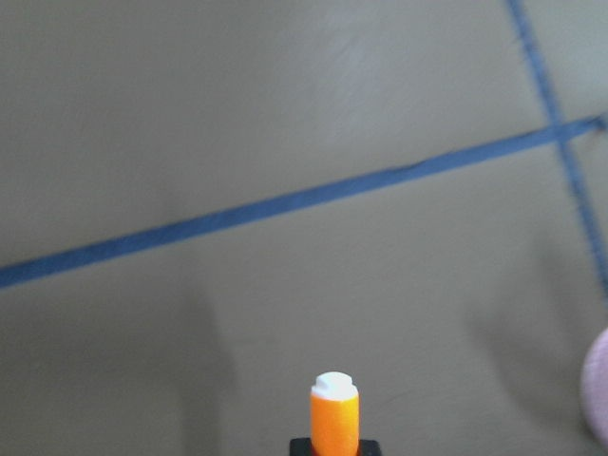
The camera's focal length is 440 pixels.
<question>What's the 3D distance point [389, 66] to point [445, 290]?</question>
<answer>Around 15.5 cm, point to point.</answer>
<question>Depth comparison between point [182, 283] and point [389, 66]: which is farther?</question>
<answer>Point [389, 66] sits farther back.</answer>
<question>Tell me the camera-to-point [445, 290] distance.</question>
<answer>Its depth is about 28.3 cm.</answer>
